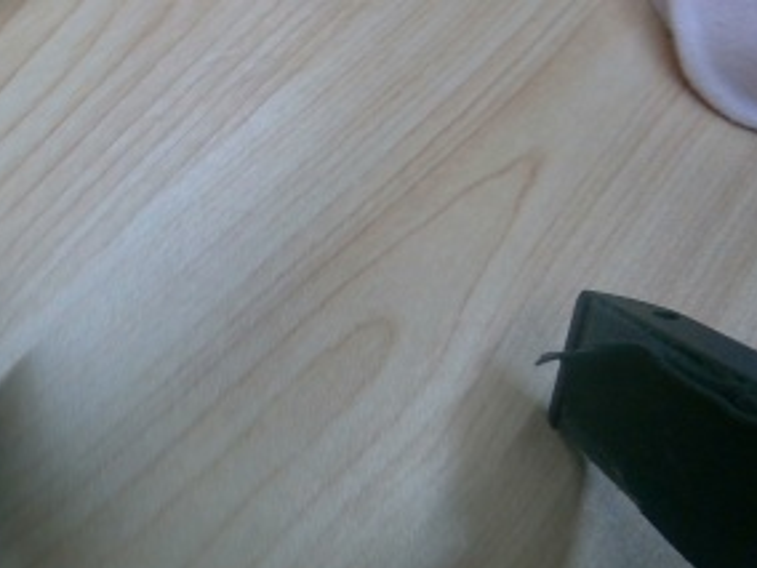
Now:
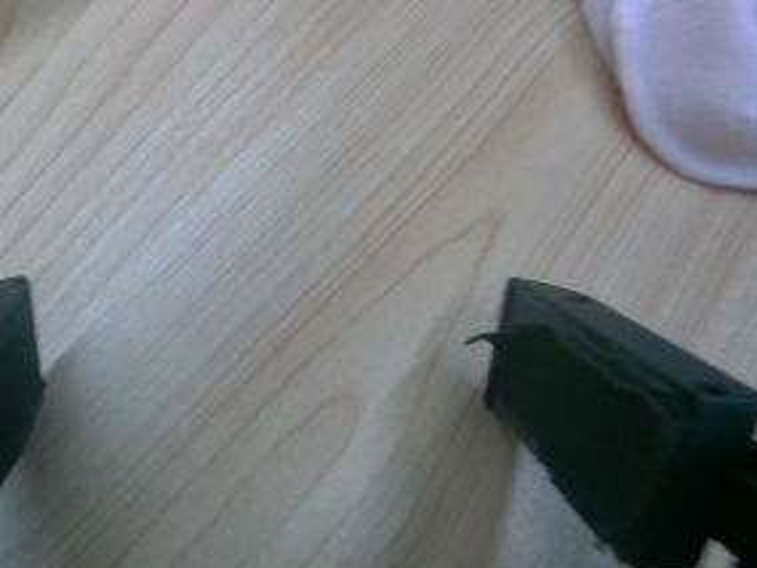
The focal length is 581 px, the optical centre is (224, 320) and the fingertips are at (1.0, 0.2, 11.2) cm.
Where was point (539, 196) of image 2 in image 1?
[583, 136]
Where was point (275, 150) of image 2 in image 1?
[316, 87]
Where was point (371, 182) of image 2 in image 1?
[412, 119]
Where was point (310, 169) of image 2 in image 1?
[351, 105]
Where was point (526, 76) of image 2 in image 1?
[573, 19]
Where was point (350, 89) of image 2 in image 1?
[393, 28]
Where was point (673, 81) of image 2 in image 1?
[728, 22]
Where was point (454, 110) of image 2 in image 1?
[498, 51]
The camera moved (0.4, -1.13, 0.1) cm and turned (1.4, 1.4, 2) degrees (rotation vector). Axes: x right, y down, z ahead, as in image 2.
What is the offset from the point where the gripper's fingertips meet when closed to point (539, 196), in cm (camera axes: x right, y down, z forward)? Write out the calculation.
Match in image 1: (583, 136)
Lens distortion: small
Corrected for the turn = (583, 136) rotated by (-1.4, -1.4, -2) degrees = (555, 142)
Disparity in y = 142 - 196 = -54 px
Pixels from centre = 142 - 320 = -178 px
Depth = (focal length * move down - pixels from centre * move ahead) / disparity = (581 * (-1.13) - (-178) * 0.1) / (-54) = (-656.53 - (-17.8)) / (-54) = -638.73 / (-54) = 11.8 cm
Right of the camera = (x - centre x) * depth / focal length = (539 - 224) * 11.8 / 581 = 6.4 cm
Down from the camera = (y - centre y) * depth / focal length = (196 - 320) * 11.8 / 581 = -2.5 cm
From the fingertips = (right, down, depth) - fingertips = (6.4, -2.5, 11.8) - (1.0, 0.2, 11.2) = (5.4, -2.7, 0.6) cm
Is that point where the fingertips would close? no
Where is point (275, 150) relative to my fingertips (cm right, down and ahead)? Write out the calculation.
Match in image 1: (316, 87)
Lens distortion: small
Corrected for the turn = (316, 87) rotated by (-1.4, -1.4, -2) degrees = (293, 101)
Disparity in y = 101 - 150 = -49 px
Pixels from centre = 101 - 320 = -219 px
Depth = (focal length * move down - pixels from centre * move ahead) / disparity = (581 * (-1.13) - (-219) * 0.1) / (-49) = (-656.53 - (-21.9)) / (-49) = -634.63 / (-49) = 13.0 cm
Right of the camera = (x - centre x) * depth / focal length = (275 - 224) * 13.0 / 581 = 1.1 cm
Down from the camera = (y - centre y) * depth / focal length = (150 - 320) * 13.0 / 581 = -3.8 cm
From the fingertips = (right, down, depth) - fingertips = (1.1, -3.8, 13.0) - (1.0, 0.2, 11.2) = (0.1, -4.0, 1.8) cm
Is that point where the fingertips would close? no
